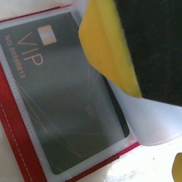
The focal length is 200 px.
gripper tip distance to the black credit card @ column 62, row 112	3 cm
